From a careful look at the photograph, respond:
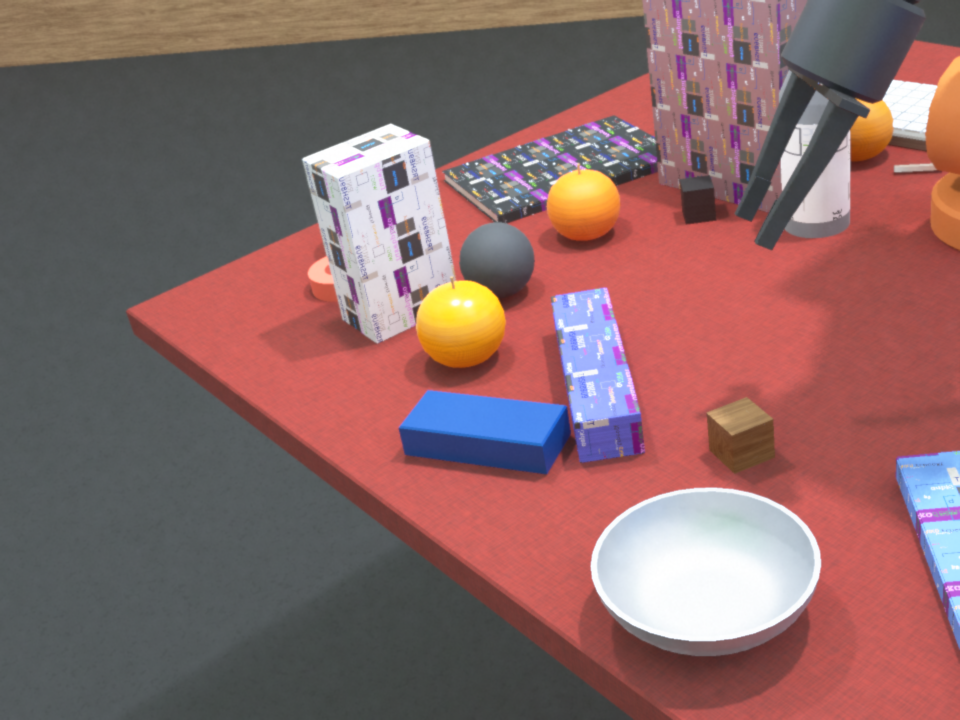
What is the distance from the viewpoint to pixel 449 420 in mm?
887

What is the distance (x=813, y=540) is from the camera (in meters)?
0.705

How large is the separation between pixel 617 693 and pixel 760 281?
1.483 ft

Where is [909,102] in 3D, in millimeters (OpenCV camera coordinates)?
(442, -265, 1264)

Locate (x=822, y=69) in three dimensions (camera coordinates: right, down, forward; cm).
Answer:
(20.4, -17.3, 73.3)

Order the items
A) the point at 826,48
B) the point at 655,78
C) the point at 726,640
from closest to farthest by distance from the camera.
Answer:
the point at 726,640
the point at 826,48
the point at 655,78

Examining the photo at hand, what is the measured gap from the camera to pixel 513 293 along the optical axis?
1.069 metres

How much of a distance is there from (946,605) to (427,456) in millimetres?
370

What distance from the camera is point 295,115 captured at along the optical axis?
11.979ft

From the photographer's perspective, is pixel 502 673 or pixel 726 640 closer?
pixel 726 640

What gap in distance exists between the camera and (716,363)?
3.095 feet

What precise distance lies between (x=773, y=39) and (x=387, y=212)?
1.186 feet

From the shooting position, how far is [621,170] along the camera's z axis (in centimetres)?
124.8

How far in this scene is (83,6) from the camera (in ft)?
14.539

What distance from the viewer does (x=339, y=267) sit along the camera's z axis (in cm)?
105.0

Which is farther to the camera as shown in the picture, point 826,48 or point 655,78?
point 655,78

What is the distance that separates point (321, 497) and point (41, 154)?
2179 millimetres
